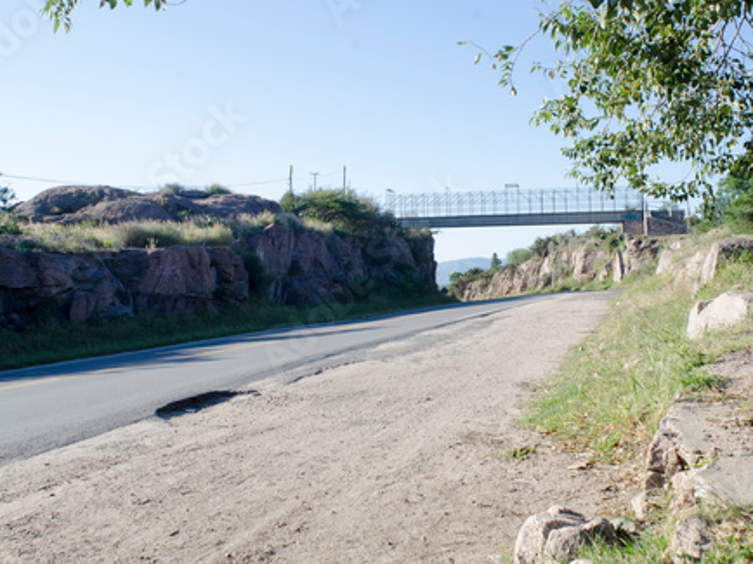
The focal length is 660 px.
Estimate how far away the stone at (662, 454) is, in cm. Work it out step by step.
Edge pixels: (661, 429), (661, 485)
Physical size: about 34.4 cm
Apparent size = 485 - 429 = 56 px
Distance = focal length * physical size / apparent size = 660 * 34.4 / 56 = 405.4 cm
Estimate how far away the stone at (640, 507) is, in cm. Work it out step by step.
Edge pixels: (638, 493), (642, 520)
Physical size: about 16.2 cm
Apparent size = sqrt((642 - 638)^2 + (520 - 493)^2) = 27 px
Distance = focal length * physical size / apparent size = 660 * 16.2 / 27 = 396.0 cm
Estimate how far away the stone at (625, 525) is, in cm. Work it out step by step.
Edge pixels: (610, 522), (636, 527)
Physical size: about 14.5 cm
Apparent size = sqrt((636 - 610)^2 + (527 - 522)^2) = 26 px
Distance = focal length * physical size / apparent size = 660 * 14.5 / 26 = 368.1 cm
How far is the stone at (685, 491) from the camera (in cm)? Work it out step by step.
Edge pixels: (682, 470), (682, 508)
Physical size: about 19.4 cm
Apparent size = 508 - 470 = 38 px
Distance = focal length * physical size / apparent size = 660 * 19.4 / 38 = 336.9 cm
